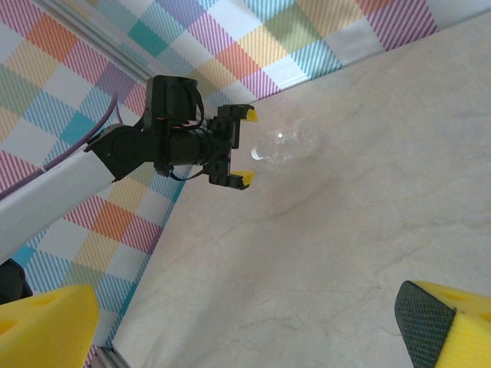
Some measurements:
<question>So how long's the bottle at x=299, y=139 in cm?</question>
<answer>14.1 cm</answer>
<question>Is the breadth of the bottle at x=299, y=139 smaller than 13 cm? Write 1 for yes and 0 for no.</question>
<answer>1</answer>
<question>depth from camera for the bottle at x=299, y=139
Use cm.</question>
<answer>55.2 cm</answer>
